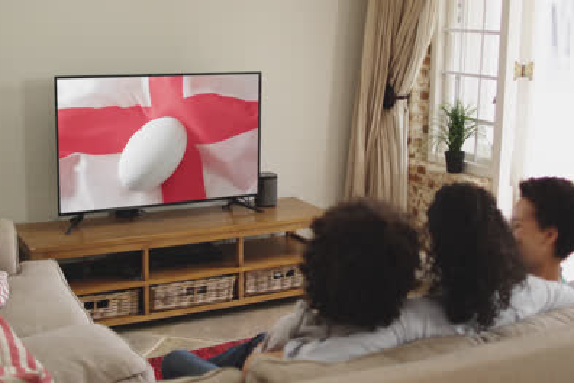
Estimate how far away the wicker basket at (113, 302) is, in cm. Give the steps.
Edge pixels: (84, 307), (139, 299)
Physical size ≈ 28.2 cm
Apparent size = √((139 - 84)² + (307 - 299)²) = 56 px
Focal length ≈ 770 px
Distance from the camera = focal length × physical size / apparent size = 770 × 28.2 / 56 = 387.8 cm
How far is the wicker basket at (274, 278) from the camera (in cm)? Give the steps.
Edge pixels: (244, 284), (303, 276)
Physical size ≈ 32.9 cm
Apparent size = √((303 - 244)² + (284 - 276)²) = 60 px
Distance from the camera = focal length × physical size / apparent size = 770 × 32.9 / 60 = 422.2 cm
